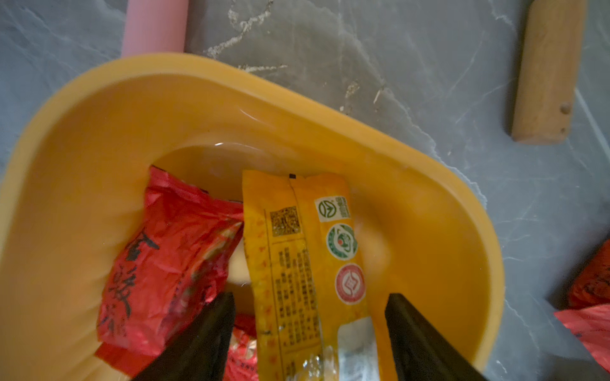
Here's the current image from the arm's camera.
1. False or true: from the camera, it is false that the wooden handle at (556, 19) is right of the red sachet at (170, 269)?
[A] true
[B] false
B
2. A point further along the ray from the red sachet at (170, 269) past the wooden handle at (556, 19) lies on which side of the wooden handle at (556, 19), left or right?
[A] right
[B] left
A
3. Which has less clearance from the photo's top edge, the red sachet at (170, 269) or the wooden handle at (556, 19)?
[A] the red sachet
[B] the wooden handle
B
